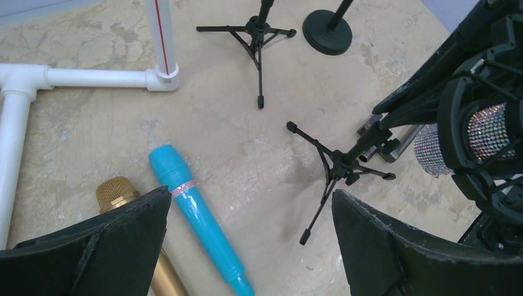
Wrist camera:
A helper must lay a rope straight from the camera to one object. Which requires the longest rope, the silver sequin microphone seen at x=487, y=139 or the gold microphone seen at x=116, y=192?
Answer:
The gold microphone.
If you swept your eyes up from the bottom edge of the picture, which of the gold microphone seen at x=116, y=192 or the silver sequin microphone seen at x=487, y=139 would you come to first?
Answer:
The gold microphone.
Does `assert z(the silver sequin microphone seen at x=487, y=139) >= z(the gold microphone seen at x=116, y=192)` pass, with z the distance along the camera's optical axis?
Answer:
No.
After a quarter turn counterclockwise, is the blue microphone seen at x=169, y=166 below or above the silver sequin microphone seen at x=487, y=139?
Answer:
Below.
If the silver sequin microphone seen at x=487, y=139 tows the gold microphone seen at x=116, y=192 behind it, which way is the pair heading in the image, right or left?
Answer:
Right.
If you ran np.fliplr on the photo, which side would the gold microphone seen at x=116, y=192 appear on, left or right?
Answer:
Right.
